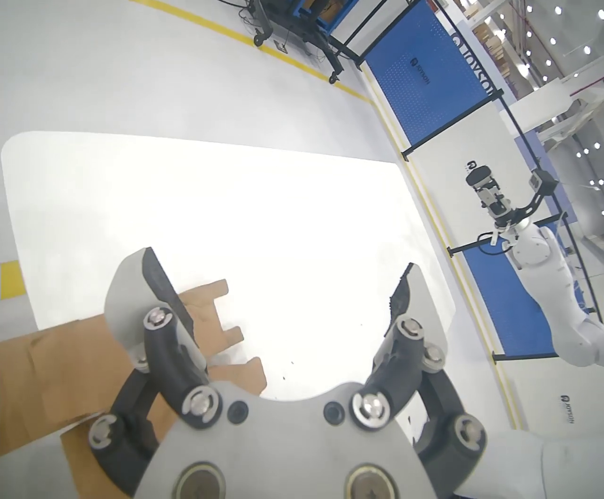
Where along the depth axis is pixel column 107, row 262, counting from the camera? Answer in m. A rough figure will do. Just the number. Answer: 0.21
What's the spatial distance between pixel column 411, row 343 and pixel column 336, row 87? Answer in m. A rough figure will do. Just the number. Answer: 2.99
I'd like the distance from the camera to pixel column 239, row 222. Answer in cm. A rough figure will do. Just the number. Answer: 32
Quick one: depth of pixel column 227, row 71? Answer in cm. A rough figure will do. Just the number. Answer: 135
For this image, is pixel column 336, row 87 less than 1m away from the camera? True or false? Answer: false
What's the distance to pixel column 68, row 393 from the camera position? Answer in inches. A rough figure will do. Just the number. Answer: 6
